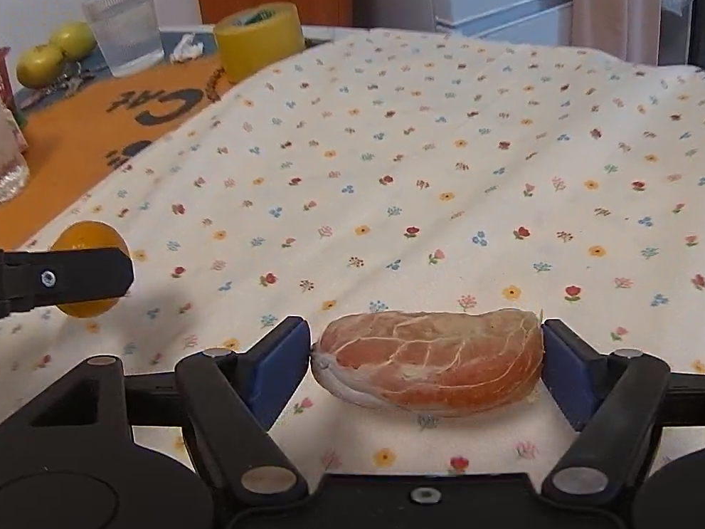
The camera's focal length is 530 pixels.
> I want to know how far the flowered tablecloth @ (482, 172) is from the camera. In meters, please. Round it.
0.29
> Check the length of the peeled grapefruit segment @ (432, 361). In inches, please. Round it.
2
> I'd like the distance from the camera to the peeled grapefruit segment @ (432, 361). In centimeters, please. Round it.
12
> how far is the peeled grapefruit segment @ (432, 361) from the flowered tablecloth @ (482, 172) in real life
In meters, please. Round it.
0.18
